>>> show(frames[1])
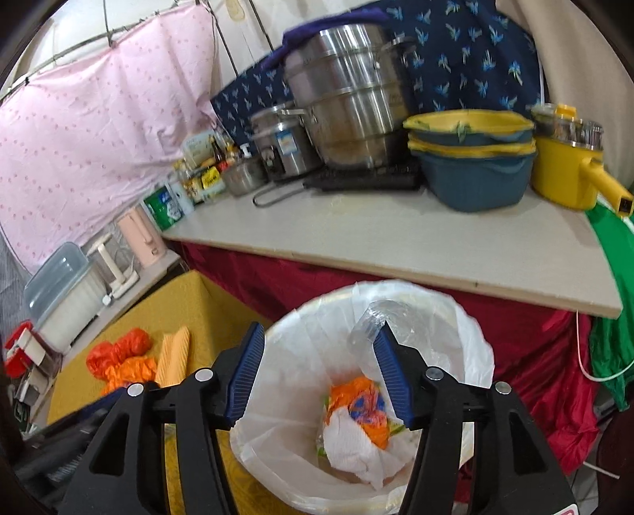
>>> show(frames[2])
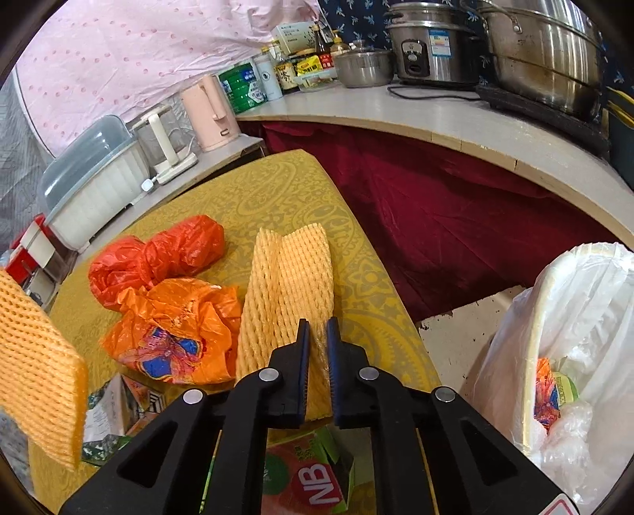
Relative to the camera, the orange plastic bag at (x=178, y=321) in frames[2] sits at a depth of 155 mm.
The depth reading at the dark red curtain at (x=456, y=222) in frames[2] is 418 mm.
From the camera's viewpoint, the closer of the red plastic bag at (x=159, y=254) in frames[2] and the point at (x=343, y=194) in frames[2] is the red plastic bag at (x=159, y=254) in frames[2].
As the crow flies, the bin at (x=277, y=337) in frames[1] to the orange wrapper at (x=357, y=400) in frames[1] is 169 mm.
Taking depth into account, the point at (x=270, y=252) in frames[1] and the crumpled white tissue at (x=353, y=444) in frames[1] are 339 mm apart.
